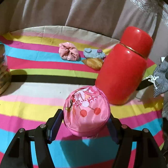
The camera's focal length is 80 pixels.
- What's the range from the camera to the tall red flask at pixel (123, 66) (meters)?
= 0.175
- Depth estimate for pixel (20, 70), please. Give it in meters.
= 0.252
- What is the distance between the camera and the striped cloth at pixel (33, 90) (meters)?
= 0.205
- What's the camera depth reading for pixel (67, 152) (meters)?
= 0.113
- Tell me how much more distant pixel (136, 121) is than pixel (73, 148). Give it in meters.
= 0.079
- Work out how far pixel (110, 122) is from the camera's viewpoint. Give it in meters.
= 0.087
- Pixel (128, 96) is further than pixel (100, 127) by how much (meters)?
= 0.132
